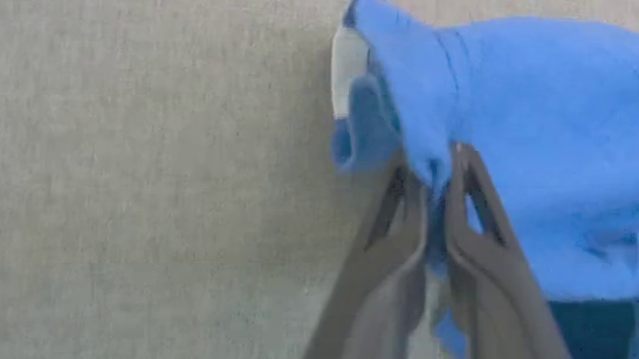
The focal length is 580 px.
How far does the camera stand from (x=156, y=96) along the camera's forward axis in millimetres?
189

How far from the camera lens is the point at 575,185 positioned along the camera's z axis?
175mm

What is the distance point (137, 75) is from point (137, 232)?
4.9 centimetres

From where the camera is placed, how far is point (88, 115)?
0.603 ft

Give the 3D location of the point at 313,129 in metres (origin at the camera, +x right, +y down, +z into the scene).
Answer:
(-0.002, -0.018, 0.197)

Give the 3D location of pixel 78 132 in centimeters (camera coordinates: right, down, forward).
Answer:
(-7.1, -1.5, 18.2)

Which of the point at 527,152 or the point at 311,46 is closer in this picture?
the point at 527,152

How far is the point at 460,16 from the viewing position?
0.722 ft

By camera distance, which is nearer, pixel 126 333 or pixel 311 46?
pixel 126 333

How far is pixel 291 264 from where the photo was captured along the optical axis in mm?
189

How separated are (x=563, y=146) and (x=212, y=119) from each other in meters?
0.116

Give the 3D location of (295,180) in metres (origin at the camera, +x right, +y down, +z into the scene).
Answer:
(-0.007, 0.000, 0.193)

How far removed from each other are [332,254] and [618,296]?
91 mm

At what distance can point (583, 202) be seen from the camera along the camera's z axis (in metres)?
0.176

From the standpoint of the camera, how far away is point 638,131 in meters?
0.193

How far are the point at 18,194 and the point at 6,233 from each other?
0.011m

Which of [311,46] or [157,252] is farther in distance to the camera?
[311,46]

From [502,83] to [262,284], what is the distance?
3.89 inches

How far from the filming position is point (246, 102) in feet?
0.638

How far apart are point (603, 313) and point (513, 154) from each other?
6.0 centimetres

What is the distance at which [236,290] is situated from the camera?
0.184 meters
